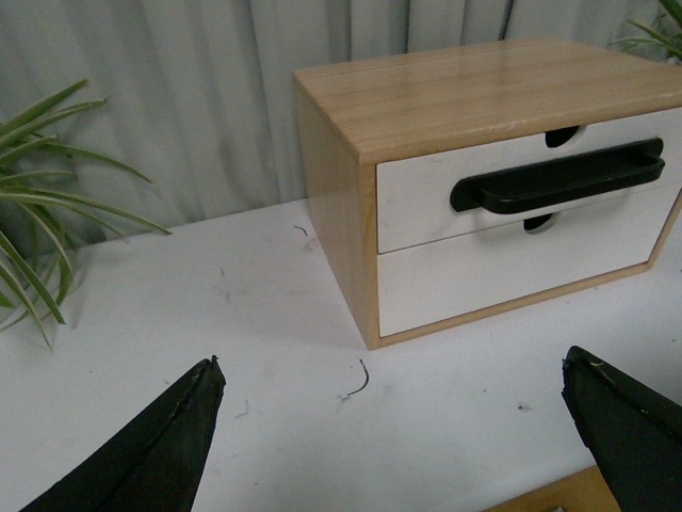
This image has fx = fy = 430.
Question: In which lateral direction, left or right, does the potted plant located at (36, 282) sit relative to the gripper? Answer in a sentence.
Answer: Relative to the gripper, the potted plant located at (36, 282) is on the left.

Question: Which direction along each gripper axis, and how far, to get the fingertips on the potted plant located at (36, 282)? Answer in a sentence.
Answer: In the end effector's frame, the offset from the fingertips to the potted plant located at (36, 282) is 12.3 in left, 6.2 in down and 11.0 in forward.

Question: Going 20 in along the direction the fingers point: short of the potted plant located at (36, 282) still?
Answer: no

